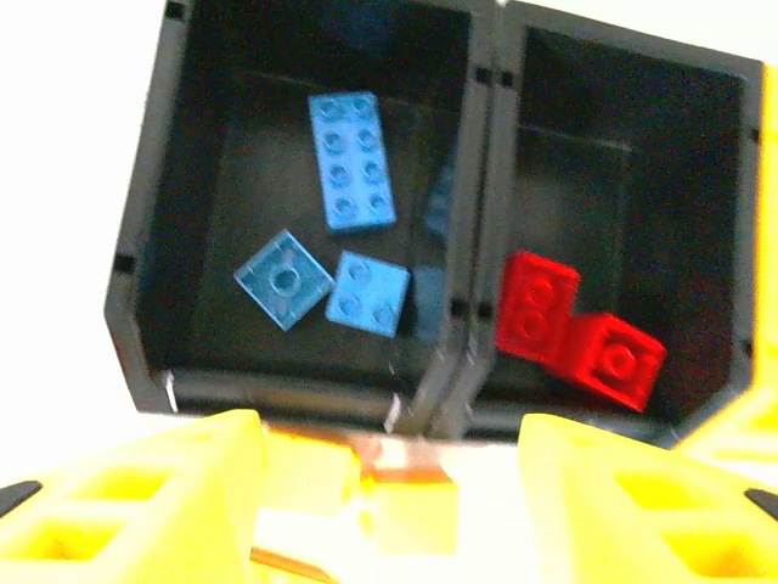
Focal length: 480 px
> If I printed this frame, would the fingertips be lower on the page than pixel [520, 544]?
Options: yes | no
no
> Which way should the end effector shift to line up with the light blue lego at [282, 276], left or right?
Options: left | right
left
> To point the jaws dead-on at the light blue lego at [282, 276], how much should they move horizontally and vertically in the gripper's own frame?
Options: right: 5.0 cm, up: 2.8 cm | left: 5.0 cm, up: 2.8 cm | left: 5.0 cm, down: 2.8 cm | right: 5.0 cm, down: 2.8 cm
left: 5.0 cm, down: 2.8 cm
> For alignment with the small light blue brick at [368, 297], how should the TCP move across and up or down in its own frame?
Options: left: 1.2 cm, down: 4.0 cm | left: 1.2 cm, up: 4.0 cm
left: 1.2 cm, down: 4.0 cm
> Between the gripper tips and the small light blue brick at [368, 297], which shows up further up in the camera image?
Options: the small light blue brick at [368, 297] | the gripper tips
the small light blue brick at [368, 297]
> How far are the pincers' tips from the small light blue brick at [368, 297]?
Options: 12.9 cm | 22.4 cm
12.9 cm
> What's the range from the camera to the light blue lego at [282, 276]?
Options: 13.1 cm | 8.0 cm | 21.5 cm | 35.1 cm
21.5 cm
